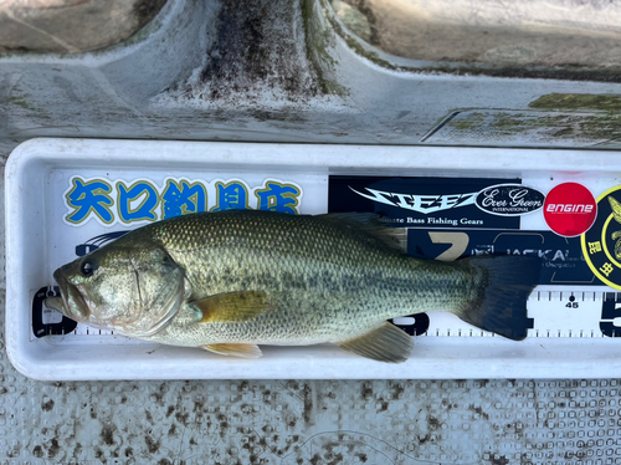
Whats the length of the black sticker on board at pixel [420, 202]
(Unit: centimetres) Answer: 16 centimeters
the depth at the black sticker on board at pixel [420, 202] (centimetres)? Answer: 49 centimeters
